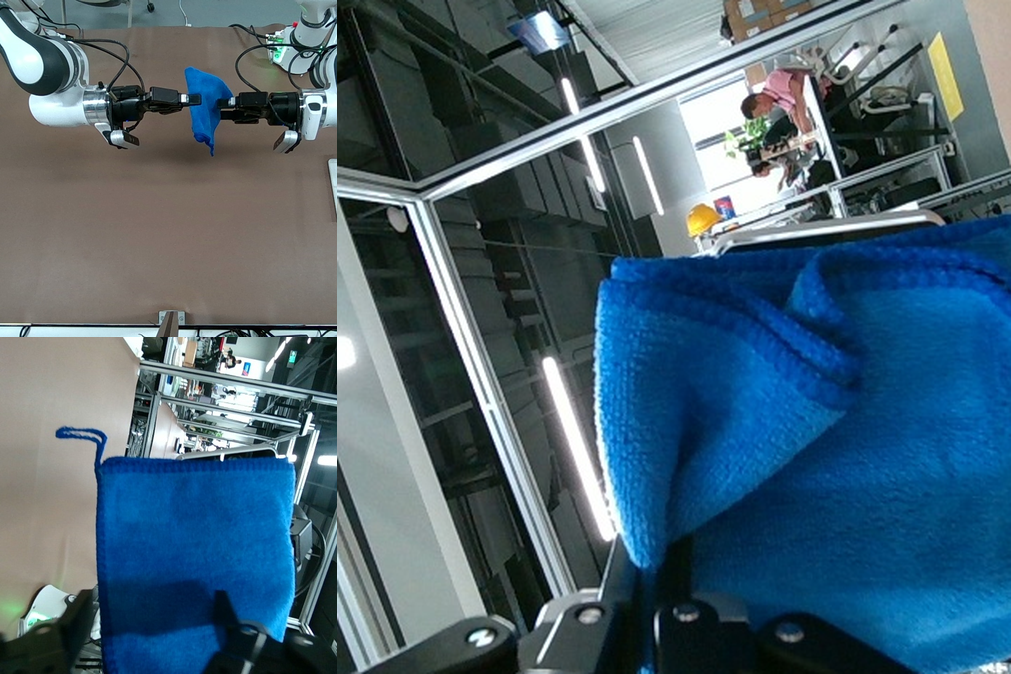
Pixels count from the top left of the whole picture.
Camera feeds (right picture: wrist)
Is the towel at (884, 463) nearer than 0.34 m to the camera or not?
yep
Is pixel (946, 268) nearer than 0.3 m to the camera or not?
yep
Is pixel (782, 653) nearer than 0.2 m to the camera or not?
yep
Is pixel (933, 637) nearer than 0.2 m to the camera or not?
yep
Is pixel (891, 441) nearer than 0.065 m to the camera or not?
nope
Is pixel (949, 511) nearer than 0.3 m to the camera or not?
yep
